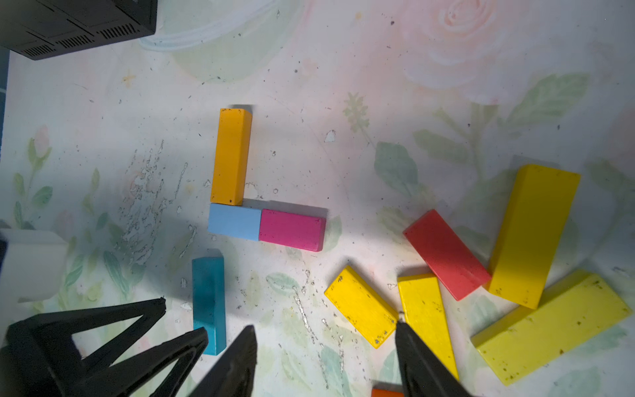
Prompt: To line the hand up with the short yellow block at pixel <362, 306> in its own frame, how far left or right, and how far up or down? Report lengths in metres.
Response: In the tool frame, pointing the fingers straight at the short yellow block at pixel <362, 306> calls for a shift of 0.036m right and 0.067m down.

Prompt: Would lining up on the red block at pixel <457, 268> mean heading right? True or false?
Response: True.

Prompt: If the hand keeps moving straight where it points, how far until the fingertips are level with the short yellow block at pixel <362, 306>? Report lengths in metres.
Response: Moving straight along its axis, the tool tip reaches the level of the short yellow block at pixel <362, 306> after 0.068m.

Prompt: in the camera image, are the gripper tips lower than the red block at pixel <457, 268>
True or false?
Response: True.

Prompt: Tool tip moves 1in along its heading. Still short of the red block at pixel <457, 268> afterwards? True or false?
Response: True.

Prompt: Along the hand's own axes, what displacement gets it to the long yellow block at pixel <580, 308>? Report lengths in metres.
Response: Using the gripper's own axes, the move from the fingertips to the long yellow block at pixel <580, 308> is 0.171m right, 0.034m down and 0.041m forward.

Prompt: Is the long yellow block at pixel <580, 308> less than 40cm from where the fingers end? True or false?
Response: True.

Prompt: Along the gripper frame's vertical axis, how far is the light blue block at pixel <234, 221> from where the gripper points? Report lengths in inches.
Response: The up/down offset of the light blue block at pixel <234, 221> from the tool axis, in gripper coordinates, is 1.0in down.

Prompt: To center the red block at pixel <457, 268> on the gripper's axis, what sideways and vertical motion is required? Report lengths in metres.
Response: Aligning the claw with the red block at pixel <457, 268> in the gripper frame takes 0.102m right and 0.026m down.

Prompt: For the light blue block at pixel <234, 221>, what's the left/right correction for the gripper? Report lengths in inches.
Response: Measured left/right from the fingertips, the light blue block at pixel <234, 221> sits 3.3in left.

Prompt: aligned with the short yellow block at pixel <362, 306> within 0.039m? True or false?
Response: False.

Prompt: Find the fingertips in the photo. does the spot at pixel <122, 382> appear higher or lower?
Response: The spot at pixel <122, 382> is lower in the photo.

